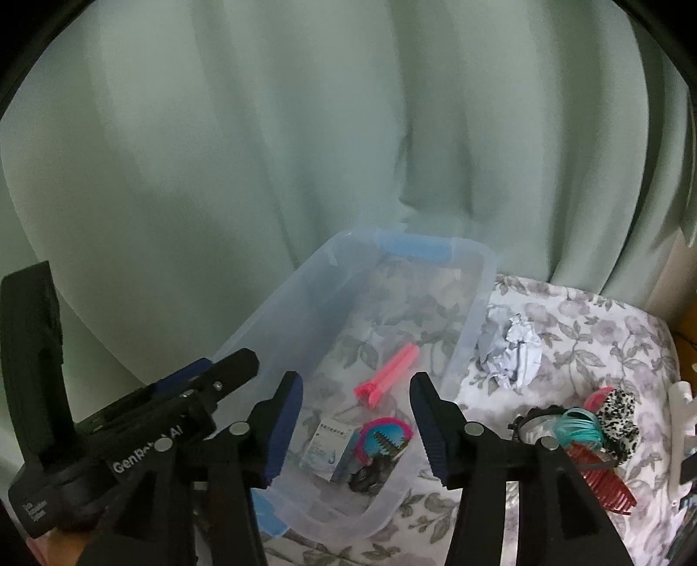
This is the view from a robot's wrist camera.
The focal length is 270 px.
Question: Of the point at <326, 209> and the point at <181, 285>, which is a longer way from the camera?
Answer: My answer is the point at <326, 209>.

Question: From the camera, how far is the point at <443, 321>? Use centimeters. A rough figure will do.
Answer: It's roughly 40 centimeters from the lens.

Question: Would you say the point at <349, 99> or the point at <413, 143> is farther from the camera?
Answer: The point at <413, 143> sits farther back.

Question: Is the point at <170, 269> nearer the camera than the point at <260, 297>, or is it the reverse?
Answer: The point at <170, 269> is the nearer one.

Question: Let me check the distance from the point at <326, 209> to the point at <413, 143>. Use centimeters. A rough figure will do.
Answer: About 17 centimeters apart.

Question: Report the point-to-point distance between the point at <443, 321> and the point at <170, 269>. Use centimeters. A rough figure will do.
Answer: About 38 centimeters apart.

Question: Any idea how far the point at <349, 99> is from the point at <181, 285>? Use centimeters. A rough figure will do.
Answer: I'd say 32 centimeters.

